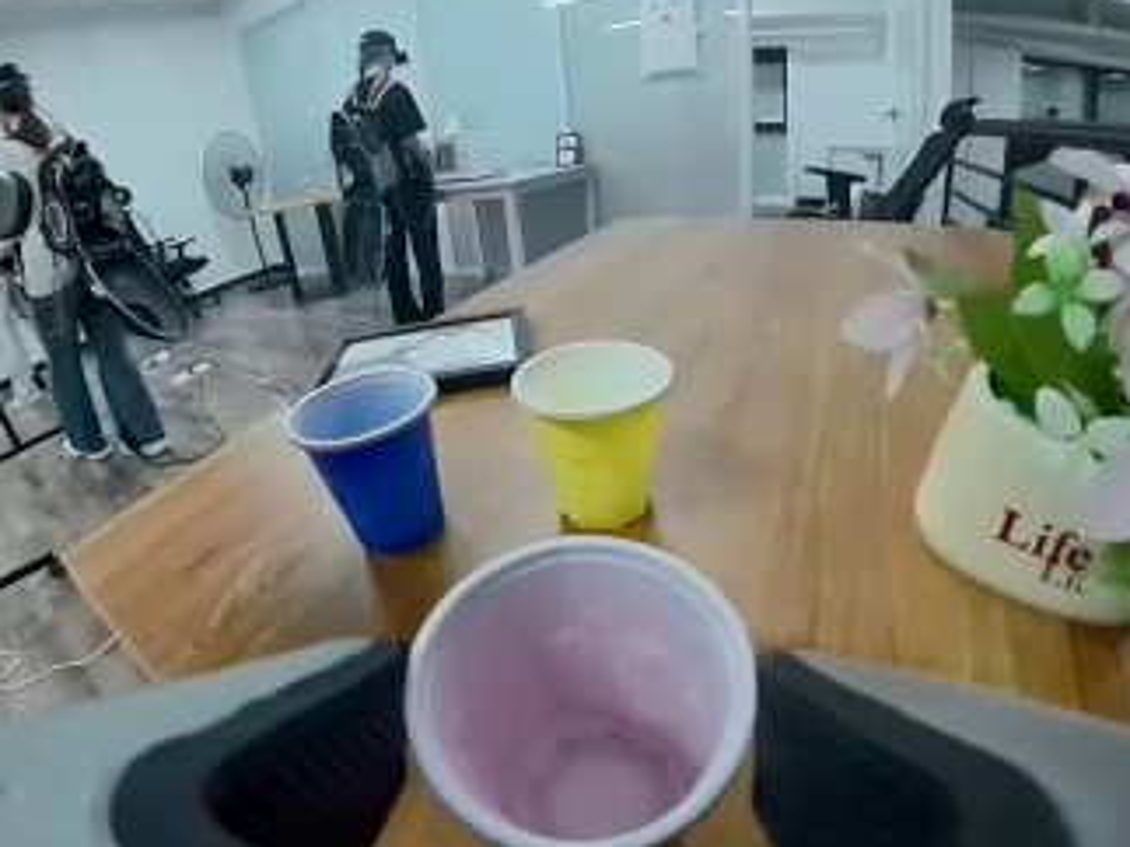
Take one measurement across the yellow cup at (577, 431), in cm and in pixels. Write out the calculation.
True size ≈ 5.8 cm
Edges: (529, 424), (657, 445)
Apparent size = sqrt((657 - 529)^2 + (445 - 424)^2) = 130 px
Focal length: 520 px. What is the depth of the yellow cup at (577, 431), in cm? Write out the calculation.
Distance = focal length * true size / apparent size = 520 * 5.8 / 130 = 23.2 cm
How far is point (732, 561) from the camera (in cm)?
23.2
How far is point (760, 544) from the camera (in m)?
0.239
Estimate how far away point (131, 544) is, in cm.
27.7
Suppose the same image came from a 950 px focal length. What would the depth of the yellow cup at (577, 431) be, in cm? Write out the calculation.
Distance = focal length * true size / apparent size = 950 * 5.8 / 130 = 42.4 cm
